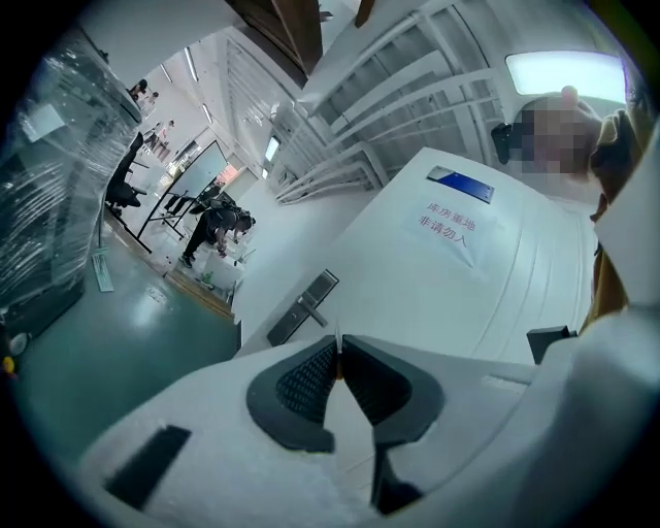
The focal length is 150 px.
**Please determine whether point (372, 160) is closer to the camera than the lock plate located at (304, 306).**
Nope.

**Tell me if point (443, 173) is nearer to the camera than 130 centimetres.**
Yep.

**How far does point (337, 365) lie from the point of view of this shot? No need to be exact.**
It's 10 centimetres away.

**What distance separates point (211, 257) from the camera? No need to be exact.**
Point (211, 257) sits about 221 centimetres away.

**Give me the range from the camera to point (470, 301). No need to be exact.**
Depth: 33 centimetres.

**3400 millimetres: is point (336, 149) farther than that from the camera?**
Nope.

